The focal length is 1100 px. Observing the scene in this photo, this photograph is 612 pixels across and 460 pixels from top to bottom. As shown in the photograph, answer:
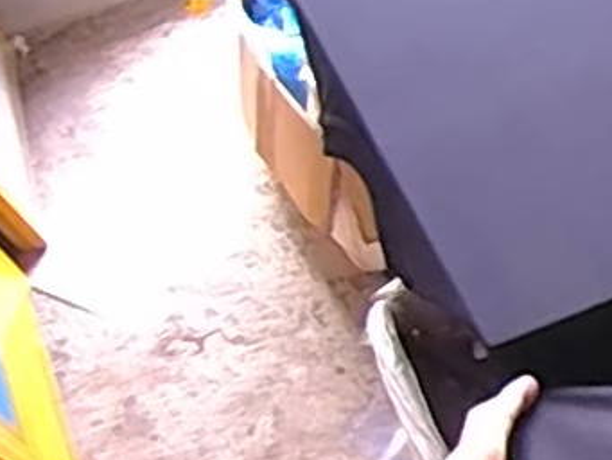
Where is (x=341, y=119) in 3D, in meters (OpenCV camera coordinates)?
(0.031, -0.094, 0.933)

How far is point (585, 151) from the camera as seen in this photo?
2.819ft

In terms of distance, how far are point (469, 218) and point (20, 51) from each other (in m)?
2.21

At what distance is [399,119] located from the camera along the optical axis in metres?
0.88

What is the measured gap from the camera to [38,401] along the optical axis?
6.433ft

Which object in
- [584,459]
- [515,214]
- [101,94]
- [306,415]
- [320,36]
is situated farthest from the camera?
[101,94]

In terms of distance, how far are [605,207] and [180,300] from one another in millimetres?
1349

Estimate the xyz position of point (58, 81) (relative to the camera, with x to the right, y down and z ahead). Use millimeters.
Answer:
(-594, -355, 2639)

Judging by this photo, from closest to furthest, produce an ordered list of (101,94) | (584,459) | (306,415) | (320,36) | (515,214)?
1. (584,459)
2. (515,214)
3. (320,36)
4. (306,415)
5. (101,94)

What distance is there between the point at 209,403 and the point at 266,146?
0.47m

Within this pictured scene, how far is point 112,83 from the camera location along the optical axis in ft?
8.52

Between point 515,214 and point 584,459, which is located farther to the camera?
point 515,214

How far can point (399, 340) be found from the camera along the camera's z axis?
150.2 centimetres

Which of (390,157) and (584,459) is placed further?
(390,157)

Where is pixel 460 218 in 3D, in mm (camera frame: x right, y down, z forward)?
(118, -9, 840)

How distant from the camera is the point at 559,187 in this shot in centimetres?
85.5

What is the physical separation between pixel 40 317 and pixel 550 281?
4.967 feet

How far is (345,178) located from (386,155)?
3.098ft

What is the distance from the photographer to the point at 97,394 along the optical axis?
2.01 meters

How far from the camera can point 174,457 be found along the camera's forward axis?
1.88 metres

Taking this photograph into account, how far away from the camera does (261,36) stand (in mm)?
2051

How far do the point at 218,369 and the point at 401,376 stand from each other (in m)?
0.62

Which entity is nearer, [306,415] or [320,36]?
[320,36]
